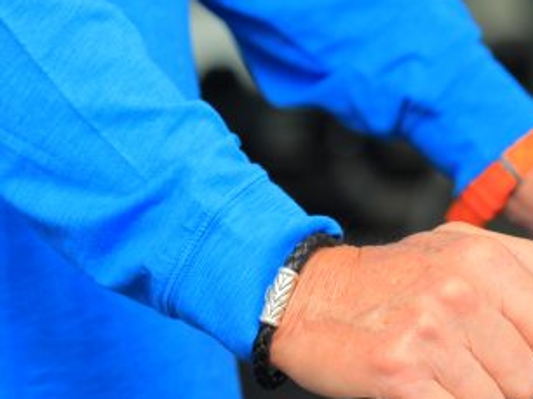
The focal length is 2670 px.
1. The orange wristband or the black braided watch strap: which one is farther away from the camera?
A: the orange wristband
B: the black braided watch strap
A: the orange wristband
